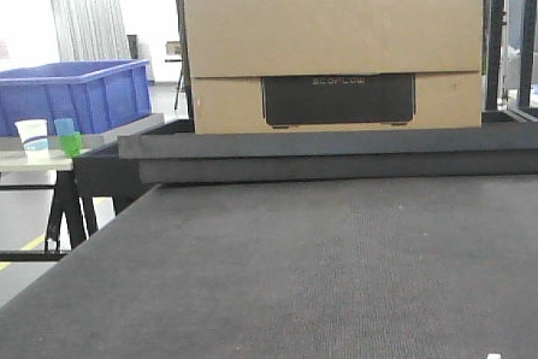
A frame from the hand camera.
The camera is 23 cm above the work surface.
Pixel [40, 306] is 0 cm above the work surface.
